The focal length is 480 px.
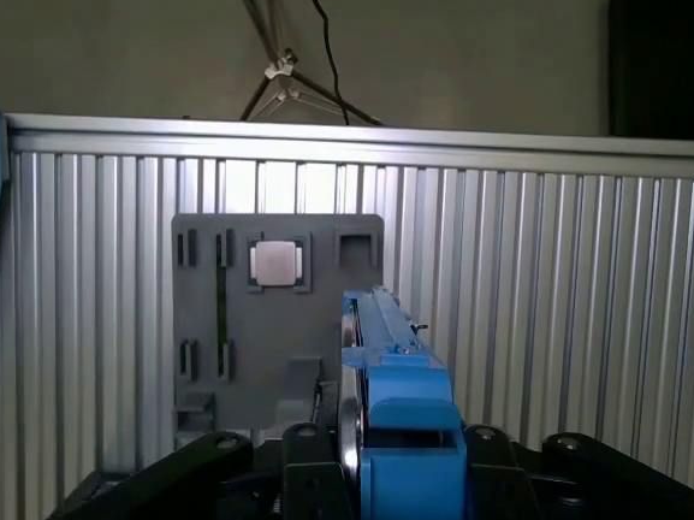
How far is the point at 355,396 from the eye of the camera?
0.13 metres

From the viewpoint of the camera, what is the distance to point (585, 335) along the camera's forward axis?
1.603 feet

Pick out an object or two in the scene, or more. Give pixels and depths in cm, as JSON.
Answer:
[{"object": "disk", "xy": [350, 401], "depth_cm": 12.5}]

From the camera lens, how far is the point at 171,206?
0.47 metres

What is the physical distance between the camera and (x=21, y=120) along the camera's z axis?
1.489 feet

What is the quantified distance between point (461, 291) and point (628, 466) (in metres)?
0.38

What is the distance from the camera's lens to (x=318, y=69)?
126.0 centimetres

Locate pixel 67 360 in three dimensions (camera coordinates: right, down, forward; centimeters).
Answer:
(-27.8, 10.0, 46.9)

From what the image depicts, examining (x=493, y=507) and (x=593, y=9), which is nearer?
(x=493, y=507)

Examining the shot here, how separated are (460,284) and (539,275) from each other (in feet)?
0.27

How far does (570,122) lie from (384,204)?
41.18 inches

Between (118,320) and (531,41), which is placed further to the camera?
(531,41)

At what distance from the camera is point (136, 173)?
0.47m

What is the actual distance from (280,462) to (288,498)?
24 millimetres

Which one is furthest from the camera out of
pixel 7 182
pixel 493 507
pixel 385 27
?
pixel 385 27

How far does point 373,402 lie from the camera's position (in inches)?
4.45

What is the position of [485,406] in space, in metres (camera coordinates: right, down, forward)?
(0.141, 0.149, 0.488)

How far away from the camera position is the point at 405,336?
148mm
